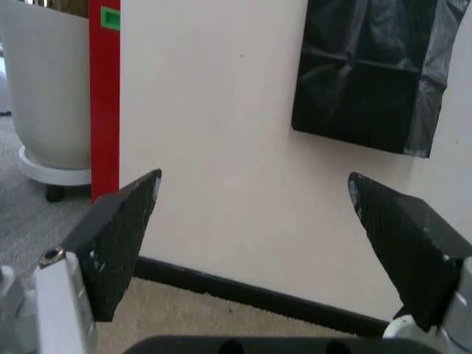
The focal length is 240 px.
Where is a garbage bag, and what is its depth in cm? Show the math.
Pixel: (376, 57)
Endpoints: (301, 58), (446, 78)
Apparent span = √((446 − 301)² + (78 − 58)²) = 146 px
Actual span ≈ 27.7 cm
Depth = focal length × actual span ÷ apparent span = 240 × 27.7 ÷ 146 = 45.5 cm
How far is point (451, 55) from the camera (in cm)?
49.0
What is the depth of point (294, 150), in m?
0.570
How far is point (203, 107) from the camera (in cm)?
56.3
